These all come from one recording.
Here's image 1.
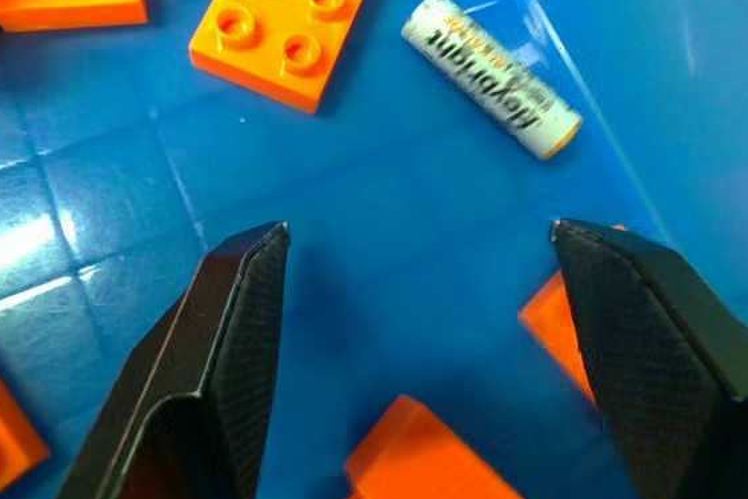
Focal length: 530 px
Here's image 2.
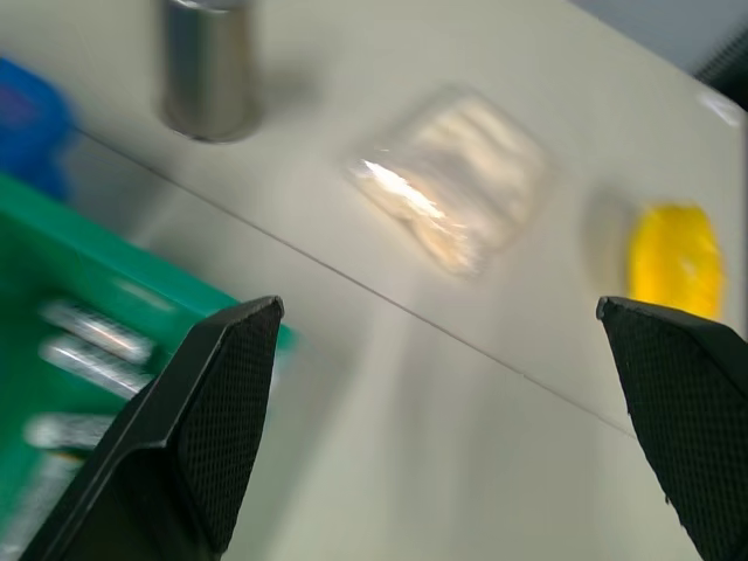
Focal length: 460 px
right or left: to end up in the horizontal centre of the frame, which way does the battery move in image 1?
left
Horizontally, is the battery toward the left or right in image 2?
left
